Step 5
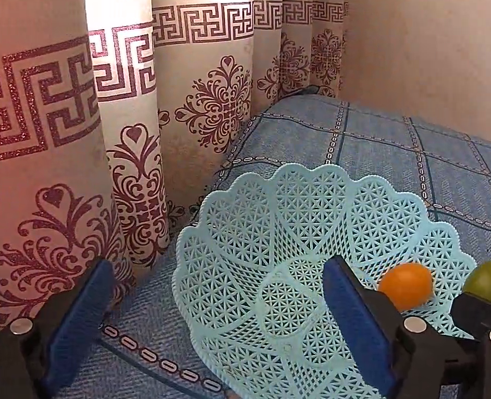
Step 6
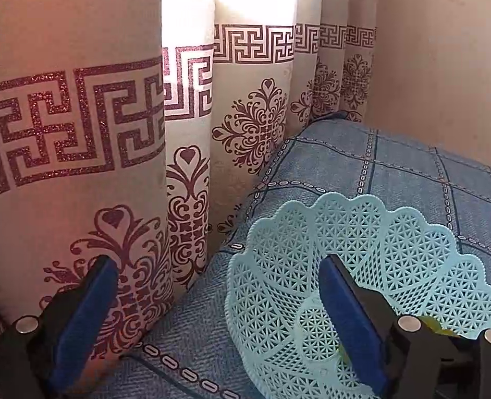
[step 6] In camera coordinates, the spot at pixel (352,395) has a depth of 18.5 centimeters.
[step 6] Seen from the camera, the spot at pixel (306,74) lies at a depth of 50.8 centimeters.
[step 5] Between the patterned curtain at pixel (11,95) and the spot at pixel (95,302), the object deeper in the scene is the patterned curtain at pixel (11,95).
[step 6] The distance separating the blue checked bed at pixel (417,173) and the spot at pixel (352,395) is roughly 35.2 centimeters.
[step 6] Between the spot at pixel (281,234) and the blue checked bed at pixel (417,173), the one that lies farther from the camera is the blue checked bed at pixel (417,173).
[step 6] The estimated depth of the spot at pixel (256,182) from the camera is 42.9 centimeters.
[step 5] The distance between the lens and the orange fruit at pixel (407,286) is 20.1 centimeters.
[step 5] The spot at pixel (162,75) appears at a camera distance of 36.8 centimeters.
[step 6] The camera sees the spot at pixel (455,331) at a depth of 20.3 centimeters.
